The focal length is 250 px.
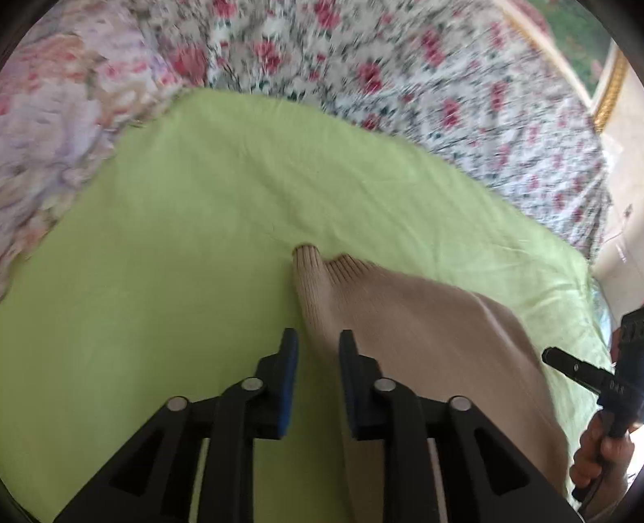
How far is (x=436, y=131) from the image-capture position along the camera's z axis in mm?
347

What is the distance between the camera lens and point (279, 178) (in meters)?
0.256

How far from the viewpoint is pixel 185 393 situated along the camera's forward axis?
121mm

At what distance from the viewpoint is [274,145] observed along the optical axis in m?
0.276

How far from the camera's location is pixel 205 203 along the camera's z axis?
0.691 ft

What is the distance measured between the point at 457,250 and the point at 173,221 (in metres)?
0.335

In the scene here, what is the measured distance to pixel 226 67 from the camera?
28.3 centimetres

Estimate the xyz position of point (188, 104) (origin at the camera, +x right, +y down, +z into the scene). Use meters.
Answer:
(-0.186, -0.224, 0.266)

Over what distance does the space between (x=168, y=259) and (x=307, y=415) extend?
0.498 ft

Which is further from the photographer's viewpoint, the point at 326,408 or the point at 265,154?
the point at 265,154

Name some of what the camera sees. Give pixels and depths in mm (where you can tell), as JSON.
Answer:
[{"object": "beige knitted sweater", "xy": [425, 324], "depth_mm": 176}, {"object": "pale flowered pillow", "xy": [45, 140]}, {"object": "floral quilt", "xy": [405, 79], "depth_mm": 283}, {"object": "lime-green sheet", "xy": [180, 242], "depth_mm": 181}]

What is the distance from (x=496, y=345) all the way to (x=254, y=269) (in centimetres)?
21.6

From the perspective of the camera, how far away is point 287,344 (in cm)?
9.9

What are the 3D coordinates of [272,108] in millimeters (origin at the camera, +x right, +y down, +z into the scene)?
(-69, -217, 303)

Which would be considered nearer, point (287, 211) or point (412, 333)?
point (412, 333)

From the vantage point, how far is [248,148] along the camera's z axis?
0.858 feet

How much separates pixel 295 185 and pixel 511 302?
366 mm

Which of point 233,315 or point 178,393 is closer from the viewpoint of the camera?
point 178,393
